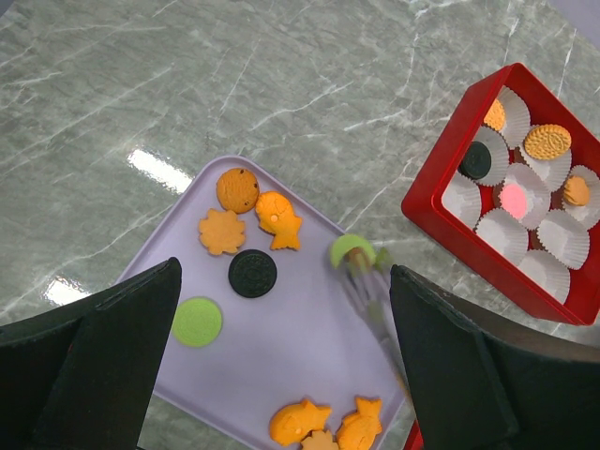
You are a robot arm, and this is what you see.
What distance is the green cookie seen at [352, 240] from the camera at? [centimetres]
roughly 38.4 centimetres
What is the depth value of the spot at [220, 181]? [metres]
roughly 0.346 metres
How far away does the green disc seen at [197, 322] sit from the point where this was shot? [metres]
roughly 0.331 metres
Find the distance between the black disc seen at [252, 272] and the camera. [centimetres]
roughly 34.4 centimetres
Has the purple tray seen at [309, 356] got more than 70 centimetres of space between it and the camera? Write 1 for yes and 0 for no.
0
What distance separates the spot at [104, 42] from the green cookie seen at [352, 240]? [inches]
roughly 11.8 inches
